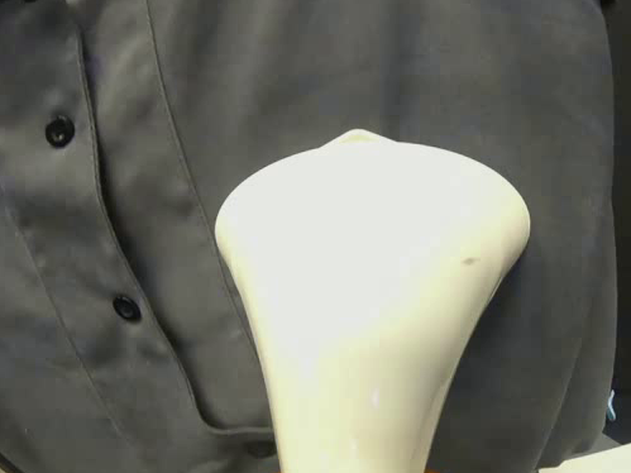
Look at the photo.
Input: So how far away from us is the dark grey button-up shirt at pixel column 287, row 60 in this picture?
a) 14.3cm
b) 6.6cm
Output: a
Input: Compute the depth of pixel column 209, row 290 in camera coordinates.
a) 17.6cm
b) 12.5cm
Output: a
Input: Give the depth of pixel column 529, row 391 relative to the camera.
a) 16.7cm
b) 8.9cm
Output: a
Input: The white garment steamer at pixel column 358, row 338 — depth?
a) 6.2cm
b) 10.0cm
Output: b
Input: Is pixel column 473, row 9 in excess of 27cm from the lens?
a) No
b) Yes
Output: a
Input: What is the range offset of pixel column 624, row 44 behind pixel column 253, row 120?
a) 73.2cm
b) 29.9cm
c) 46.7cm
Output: c
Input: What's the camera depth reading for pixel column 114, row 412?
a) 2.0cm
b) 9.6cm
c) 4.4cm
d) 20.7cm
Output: d
